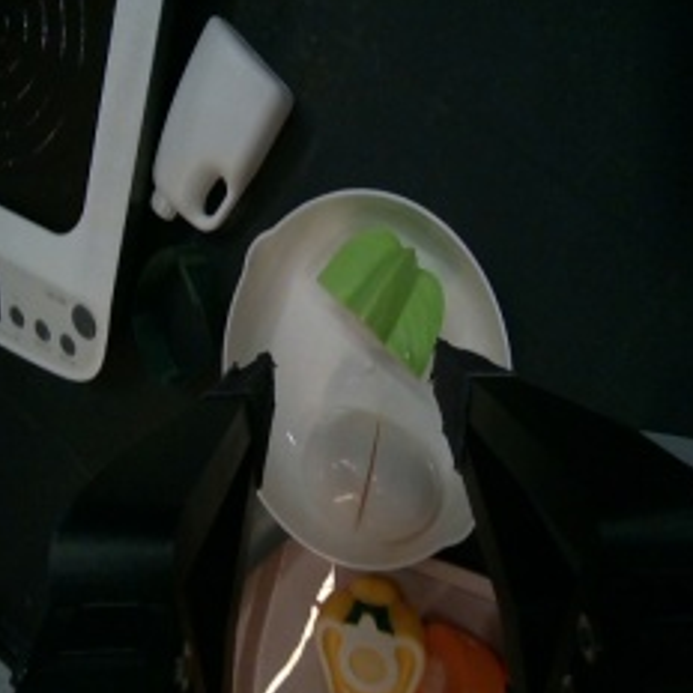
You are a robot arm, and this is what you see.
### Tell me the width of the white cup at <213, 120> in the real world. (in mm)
I'd put it at 43mm.

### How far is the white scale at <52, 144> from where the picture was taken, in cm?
That's 20.8cm.

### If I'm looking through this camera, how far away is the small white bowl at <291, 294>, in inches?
Close to 8.4in.

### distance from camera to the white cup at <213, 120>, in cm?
The white cup at <213, 120> sits about 19.7cm away.

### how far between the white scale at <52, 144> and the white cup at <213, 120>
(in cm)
Roughly 7.6cm.

